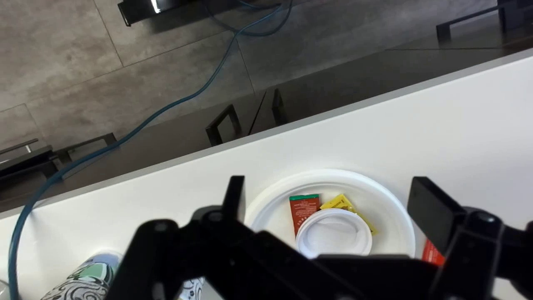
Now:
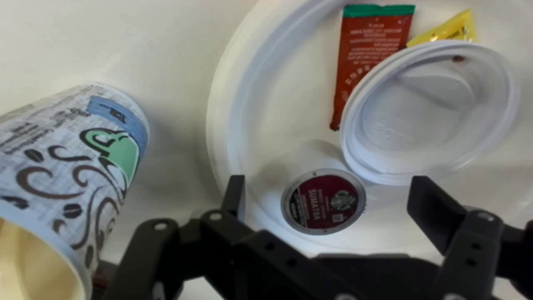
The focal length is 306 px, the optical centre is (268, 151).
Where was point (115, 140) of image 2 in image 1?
hidden
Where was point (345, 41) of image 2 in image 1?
[293, 208]
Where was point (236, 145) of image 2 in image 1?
hidden
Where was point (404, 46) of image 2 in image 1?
[319, 209]
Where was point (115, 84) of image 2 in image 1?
hidden
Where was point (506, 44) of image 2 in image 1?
[365, 203]
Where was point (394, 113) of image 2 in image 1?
[322, 237]
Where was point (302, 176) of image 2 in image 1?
hidden
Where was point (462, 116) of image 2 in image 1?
[354, 235]
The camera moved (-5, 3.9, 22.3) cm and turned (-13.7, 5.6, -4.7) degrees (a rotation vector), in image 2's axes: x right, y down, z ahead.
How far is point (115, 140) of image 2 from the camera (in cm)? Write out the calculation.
Match in image 1: hidden, so can't triangulate
Depth by eye: about 15.0 cm
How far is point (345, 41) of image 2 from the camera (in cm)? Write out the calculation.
Match in image 1: (293, 208)
Lens distortion: small
With the camera's turn undone = (293, 208) rotated by (13.7, -5.6, 4.7) degrees = (261, 135)
Shift in y = 135 - 41 = 94 px
Pixels from centre = 135 - 151 = -16 px
Depth = (focal length * move down - pixels from centre * move ahead) / shift = (306 * 3.9 - (-16) * 22.3) / 94 = (1193.4 - (-356.8)) / 94 = 1550.2 / 94 = 16.5 cm
